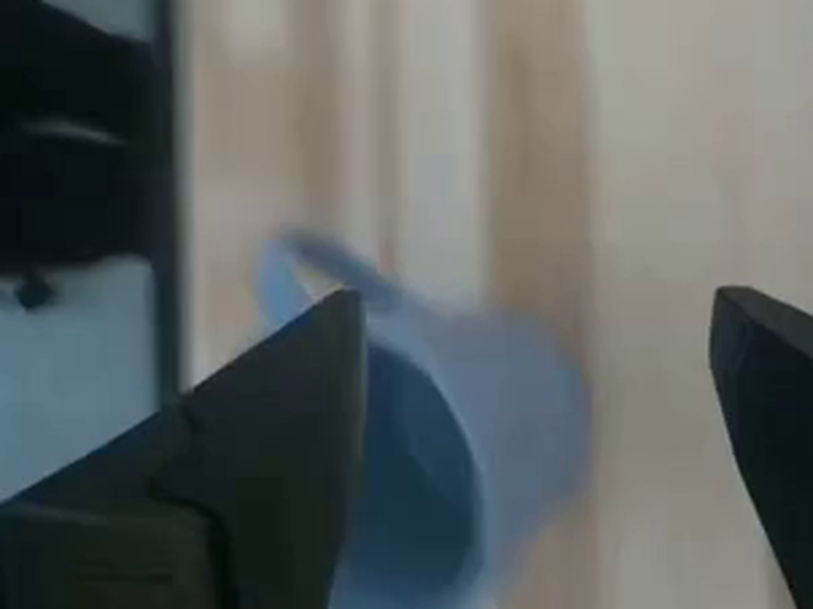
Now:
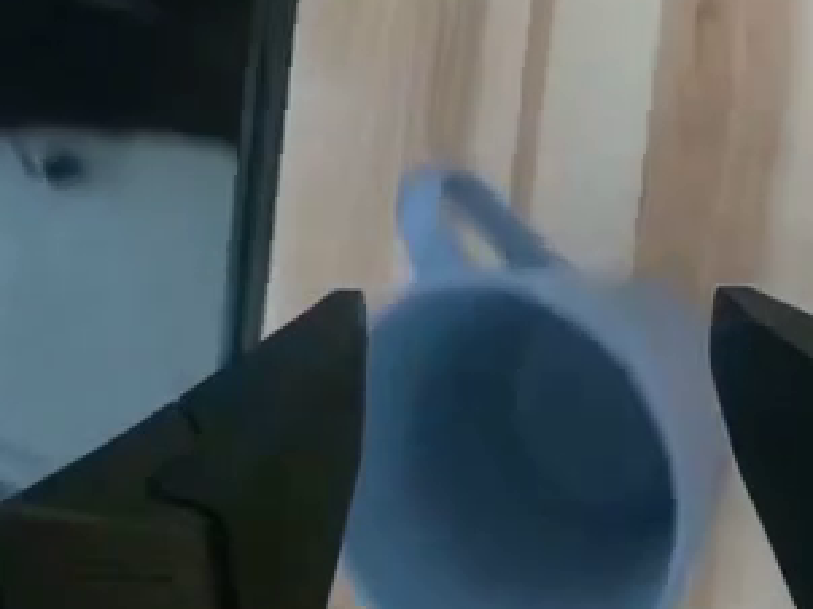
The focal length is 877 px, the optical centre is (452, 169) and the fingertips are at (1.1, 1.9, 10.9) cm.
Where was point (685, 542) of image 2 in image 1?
[492, 551]
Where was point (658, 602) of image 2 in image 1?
[469, 599]
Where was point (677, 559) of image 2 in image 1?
[486, 565]
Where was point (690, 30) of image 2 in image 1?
[506, 91]
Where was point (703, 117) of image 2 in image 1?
[527, 162]
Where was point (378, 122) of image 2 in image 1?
[265, 209]
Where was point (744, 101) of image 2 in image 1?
[556, 143]
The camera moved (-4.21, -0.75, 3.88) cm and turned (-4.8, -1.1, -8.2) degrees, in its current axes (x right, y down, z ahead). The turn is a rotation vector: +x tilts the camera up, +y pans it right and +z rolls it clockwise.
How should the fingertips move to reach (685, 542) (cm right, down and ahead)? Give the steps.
Match in image 1: (492, 551)
Lens distortion: small
Without the rotation = (492, 551) rotated by (4.8, 1.1, 8.2) degrees = (459, 470)
Shift in x = 459 - 685 = -226 px
Pixels from centre = 459 - 452 = 7 px
Depth = (focal length * move right - pixels from centre * move ahead) / shift = (877 * (-4.21) - 7 * 3.88) / (-226) = (-3692.17 - 27.16) / (-226) = -3719.33 / (-226) = 16.5 cm
Right of the camera = (x - centre x) * depth / focal length = (685 - 452) * 16.5 / 877 = 4.4 cm
Down from the camera = (y - centre y) * depth / focal length = (542 - 169) * 16.5 / 877 = 7.0 cm
Offset = (right, down, depth) - fingertips = (4.4, 7.0, 16.5) - (1.1, 1.9, 10.9) = (3.3, 5.1, 5.6) cm
Between the fingers? no
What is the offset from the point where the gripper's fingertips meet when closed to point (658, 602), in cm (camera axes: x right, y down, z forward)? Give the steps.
Match in image 1: (469, 599)
Lens distortion: small
Without the rotation = (469, 599) rotated by (4.8, 1.1, 8.2) degrees = (431, 511)
Shift in x = 431 - 658 = -227 px
Pixels from centre = 431 - 452 = -21 px
Depth = (focal length * move right - pixels from centre * move ahead) / shift = (877 * (-4.21) - (-21) * 3.88) / (-227) = (-3692.17 - (-81.48)) / (-227) = -3610.69 / (-227) = 15.9 cm
Right of the camera = (x - centre x) * depth / focal length = (658 - 452) * 15.9 / 877 = 3.7 cm
Down from the camera = (y - centre y) * depth / focal length = (602 - 169) * 15.9 / 877 = 7.9 cm
Offset = (right, down, depth) - fingertips = (3.7, 7.9, 15.9) - (1.1, 1.9, 10.9) = (2.6, 6.0, 5.0) cm
Between the fingers? no
